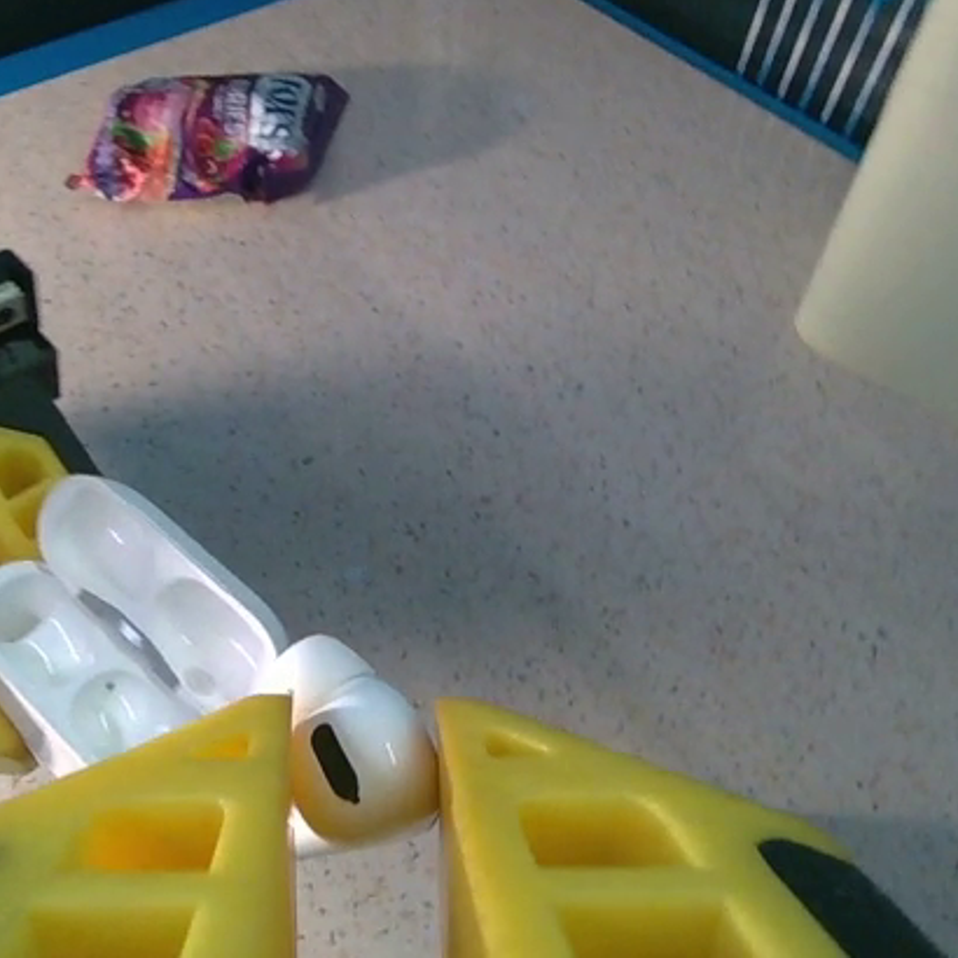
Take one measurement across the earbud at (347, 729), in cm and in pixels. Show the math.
Real span ~ 2.2 cm
Edge pixels: (324, 636), (375, 840)
Span in the image = sqrt((375 - 324)**2 + (840 - 636)**2) = 210 px
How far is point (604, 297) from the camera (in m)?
0.501
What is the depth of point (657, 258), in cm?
51.9
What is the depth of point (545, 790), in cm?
7.0
